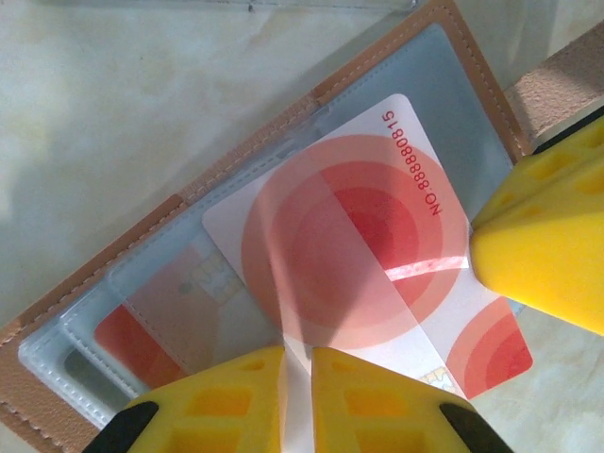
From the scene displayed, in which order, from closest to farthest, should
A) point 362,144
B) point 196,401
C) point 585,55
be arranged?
point 196,401 < point 362,144 < point 585,55

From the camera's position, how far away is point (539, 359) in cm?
15.1

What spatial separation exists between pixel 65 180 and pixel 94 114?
1.6 cm

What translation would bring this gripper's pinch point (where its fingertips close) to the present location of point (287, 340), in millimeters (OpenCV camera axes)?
(-3, -6, 0)

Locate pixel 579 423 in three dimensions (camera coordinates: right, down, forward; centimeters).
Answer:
(12.8, 8.7, 16.5)

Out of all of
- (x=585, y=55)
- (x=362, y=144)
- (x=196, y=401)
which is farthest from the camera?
(x=585, y=55)

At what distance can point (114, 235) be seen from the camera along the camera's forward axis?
8.8 cm

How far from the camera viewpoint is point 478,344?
0.332ft

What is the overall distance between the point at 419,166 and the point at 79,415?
101 mm

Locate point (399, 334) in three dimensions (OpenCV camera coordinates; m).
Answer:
(0.027, 0.028, 0.098)

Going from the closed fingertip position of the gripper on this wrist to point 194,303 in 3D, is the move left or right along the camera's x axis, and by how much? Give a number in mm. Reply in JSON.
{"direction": "left", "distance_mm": 25}

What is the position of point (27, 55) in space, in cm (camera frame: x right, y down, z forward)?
(-5.7, -3.7, 7.9)

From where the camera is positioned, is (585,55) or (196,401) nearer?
(196,401)

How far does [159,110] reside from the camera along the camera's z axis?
0.294 ft

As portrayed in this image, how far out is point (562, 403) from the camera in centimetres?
15.9

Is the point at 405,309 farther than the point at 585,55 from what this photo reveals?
No

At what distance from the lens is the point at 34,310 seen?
0.082 meters

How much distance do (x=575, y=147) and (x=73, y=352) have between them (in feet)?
0.436

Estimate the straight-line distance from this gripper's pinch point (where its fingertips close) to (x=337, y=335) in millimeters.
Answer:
12

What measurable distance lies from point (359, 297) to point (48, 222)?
0.075m

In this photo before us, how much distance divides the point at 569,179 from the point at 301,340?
72 millimetres

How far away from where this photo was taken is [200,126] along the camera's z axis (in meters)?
0.093

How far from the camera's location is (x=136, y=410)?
2.42 inches

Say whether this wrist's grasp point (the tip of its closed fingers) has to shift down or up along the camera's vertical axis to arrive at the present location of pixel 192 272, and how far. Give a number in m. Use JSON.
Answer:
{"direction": "up", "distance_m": 0.024}

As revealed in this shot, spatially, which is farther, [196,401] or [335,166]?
[335,166]

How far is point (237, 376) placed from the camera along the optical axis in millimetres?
74
